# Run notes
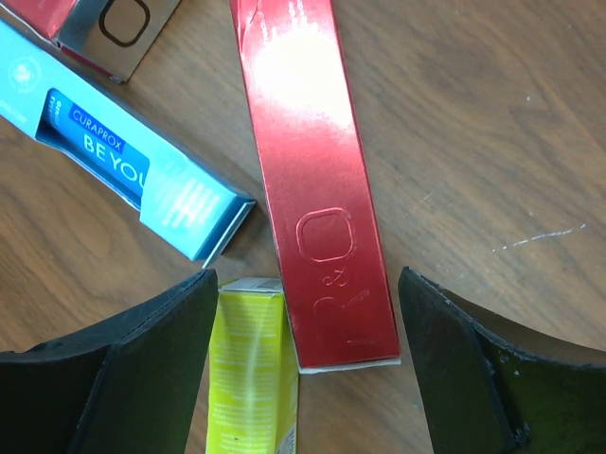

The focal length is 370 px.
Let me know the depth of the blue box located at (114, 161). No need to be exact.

18 cm, roughly.

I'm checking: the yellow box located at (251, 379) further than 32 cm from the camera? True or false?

false

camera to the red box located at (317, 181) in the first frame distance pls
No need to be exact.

The camera is 14 cm from the red box located at (317, 181) in the first frame.

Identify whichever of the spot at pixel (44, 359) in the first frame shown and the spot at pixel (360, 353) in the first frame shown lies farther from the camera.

The spot at pixel (360, 353) in the first frame shown.

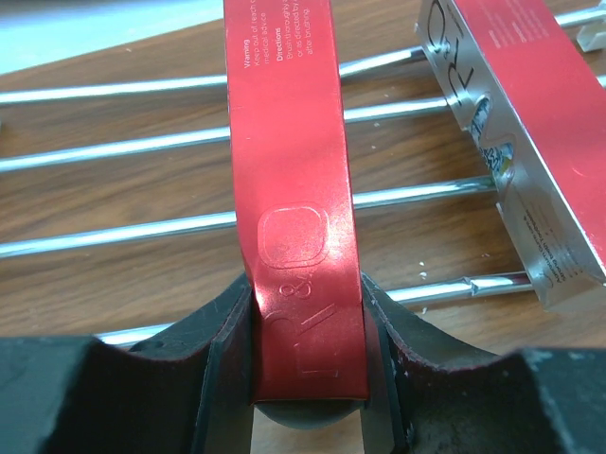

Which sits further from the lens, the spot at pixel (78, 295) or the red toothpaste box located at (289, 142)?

The farther one is the spot at pixel (78, 295).

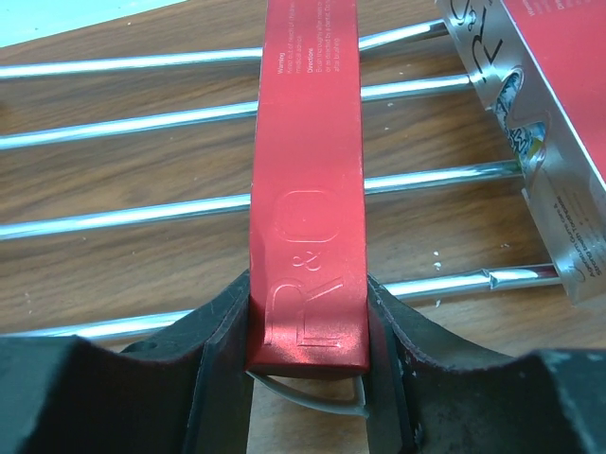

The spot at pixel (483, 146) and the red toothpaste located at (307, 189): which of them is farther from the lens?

The spot at pixel (483, 146) is further.

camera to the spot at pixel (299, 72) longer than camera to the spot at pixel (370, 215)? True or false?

false

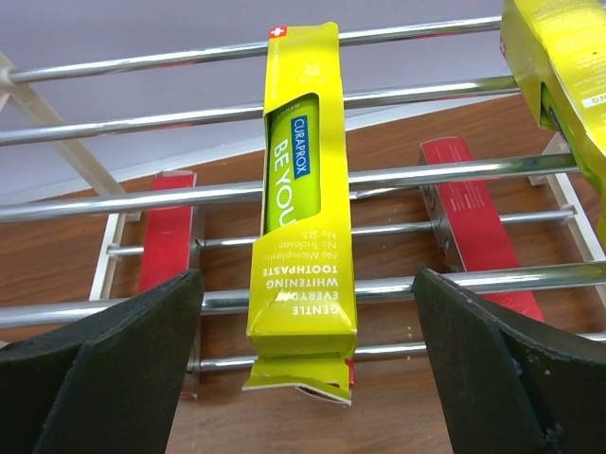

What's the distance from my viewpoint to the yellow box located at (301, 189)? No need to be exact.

Somewhere near 15 cm.

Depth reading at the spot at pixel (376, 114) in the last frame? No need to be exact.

Somewhere near 47 cm.

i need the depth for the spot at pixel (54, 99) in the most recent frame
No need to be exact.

About 38 cm.

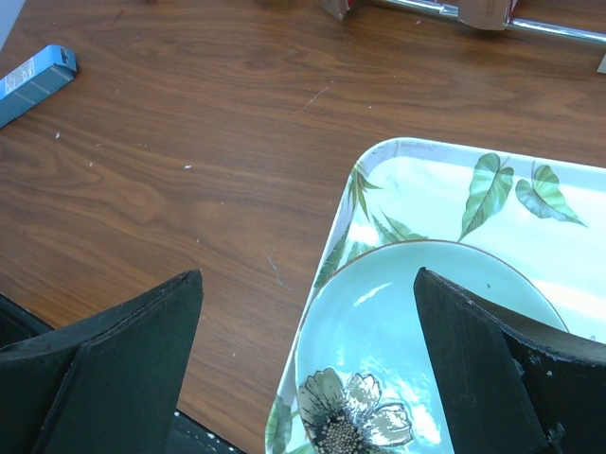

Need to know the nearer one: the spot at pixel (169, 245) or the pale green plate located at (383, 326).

The pale green plate located at (383, 326), I think.

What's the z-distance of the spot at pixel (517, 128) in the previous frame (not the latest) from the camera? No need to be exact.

43 cm.

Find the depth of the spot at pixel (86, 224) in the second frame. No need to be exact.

23 cm or so.

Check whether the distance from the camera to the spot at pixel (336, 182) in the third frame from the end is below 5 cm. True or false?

false

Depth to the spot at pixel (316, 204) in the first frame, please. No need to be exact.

About 14 cm.

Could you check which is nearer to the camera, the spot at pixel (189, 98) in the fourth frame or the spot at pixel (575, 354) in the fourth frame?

The spot at pixel (575, 354) in the fourth frame is nearer.

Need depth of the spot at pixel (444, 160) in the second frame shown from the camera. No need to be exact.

24 cm or so.

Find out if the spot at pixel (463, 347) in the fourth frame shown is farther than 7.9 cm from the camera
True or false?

true

